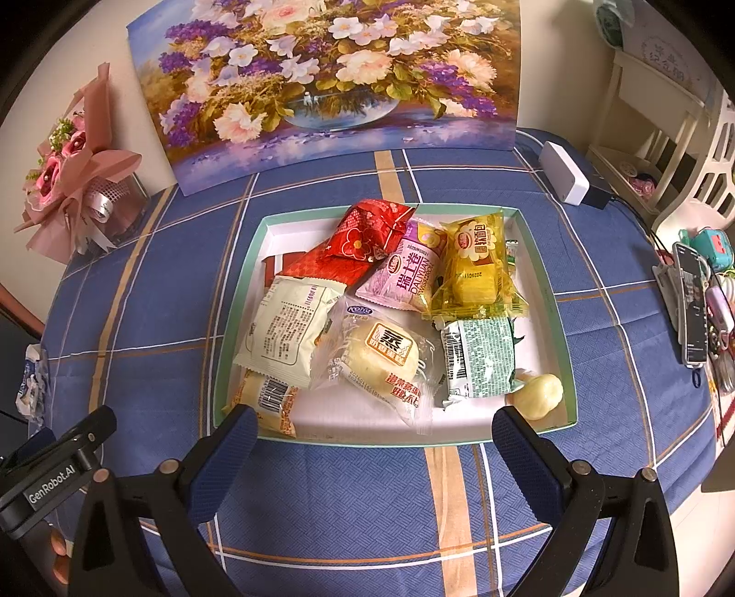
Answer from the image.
- In image coordinates where x increases rightward, what sign, negative or positive, does the horizontal displacement from the pink packet at (x=408, y=276) to the cream packet at (x=289, y=331) have?
= negative
- When a scanner sweeps this picture from top to bottom, does it reach the green packet at (x=479, y=358) later than the yellow packet at (x=475, y=267)?
= yes
- Would turning the camera to the left make the green packet at (x=479, y=358) drift toward the edge of the frame?
= yes
- If a cloth is pulled across the picture starting from the left edge, which gets covered first: the green packet at (x=479, y=358) or the cream packet at (x=289, y=331)?
= the cream packet
